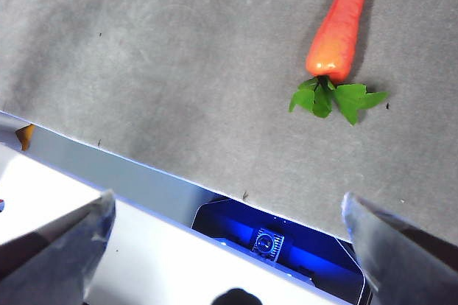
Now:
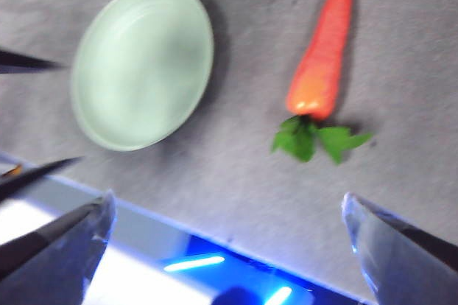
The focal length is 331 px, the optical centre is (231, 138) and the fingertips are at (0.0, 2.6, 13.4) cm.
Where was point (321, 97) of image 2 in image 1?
[339, 58]
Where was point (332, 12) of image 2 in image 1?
out of view
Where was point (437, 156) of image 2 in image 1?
[449, 116]
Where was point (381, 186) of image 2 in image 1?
[394, 145]
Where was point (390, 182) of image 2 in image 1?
[403, 141]
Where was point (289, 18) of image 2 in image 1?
out of view
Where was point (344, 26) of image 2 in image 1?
out of view
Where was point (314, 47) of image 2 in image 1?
[333, 11]
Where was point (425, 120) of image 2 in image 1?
[437, 83]
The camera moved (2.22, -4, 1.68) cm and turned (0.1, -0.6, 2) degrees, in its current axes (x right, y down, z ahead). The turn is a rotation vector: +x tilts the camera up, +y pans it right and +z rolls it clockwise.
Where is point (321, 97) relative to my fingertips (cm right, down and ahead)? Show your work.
In image 1: (339, 58)
Lens distortion: small
Corrected for the turn = (339, 58) rotated by (-0.1, 0.6, -2) degrees = (340, 55)
Parallax in y = 55 - 97 = -42 px
Pixels from centre = 55 - 138 = -83 px
Depth = (focal length * move down - pixels from centre * move ahead) / parallax = (331 * (-4) - (-83) * 1.68) / (-42) = (-1324 - (-139.44)) / (-42) = -1184.56 / (-42) = 28.2 cm
Right of the camera = (x - centre x) * depth / focal length = (321 - 231) * 28.2 / 331 = 7.7 cm
Down from the camera = (y - centre y) * depth / focal length = (97 - 138) * 28.2 / 331 = -3.5 cm
Offset = (right, down, depth) - fingertips = (7.7, -3.5, 28.2) - (0.0, 2.6, 13.4) = (7.7, -6.1, 14.8) cm
If I closed now, would that point be between the fingertips? no
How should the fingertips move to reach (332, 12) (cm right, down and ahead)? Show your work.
In image 1: out of view, so can't triangulate
Estimated depth: about 30.5 cm
Right of the camera: about 9.2 cm
Down from the camera: about -11.5 cm
Offset = (right, down, depth) - fingertips = (9.2, -11.5, 30.5) - (0.0, 2.6, 13.4) = (9.2, -14.1, 17.1) cm
If I closed now, would that point be between the fingertips? no
